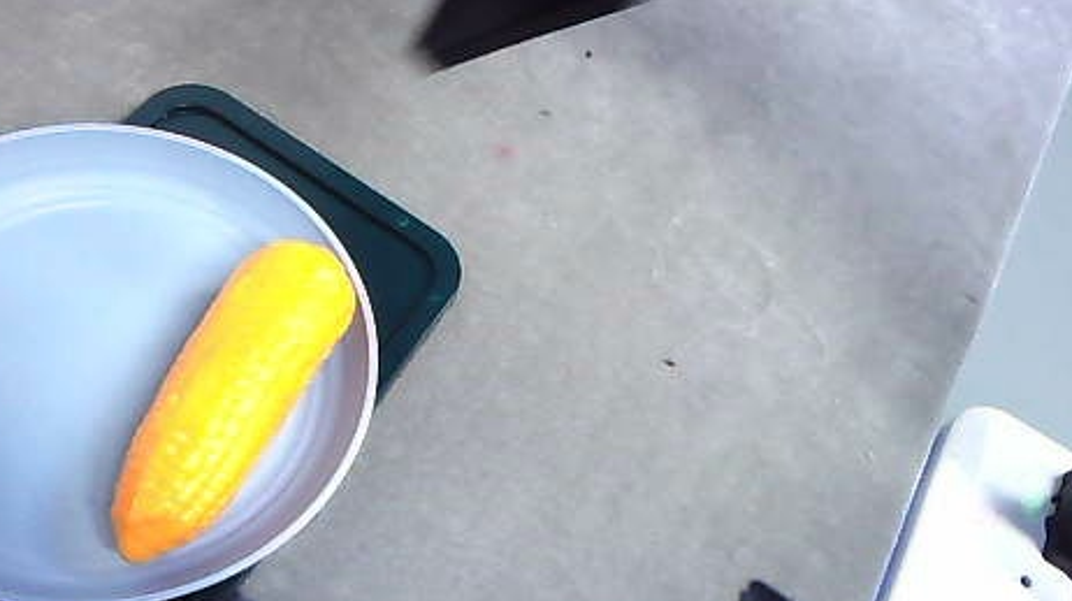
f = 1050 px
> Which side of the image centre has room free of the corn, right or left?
Right
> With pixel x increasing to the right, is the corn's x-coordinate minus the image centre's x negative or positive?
Negative
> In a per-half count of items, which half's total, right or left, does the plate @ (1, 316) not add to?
Right
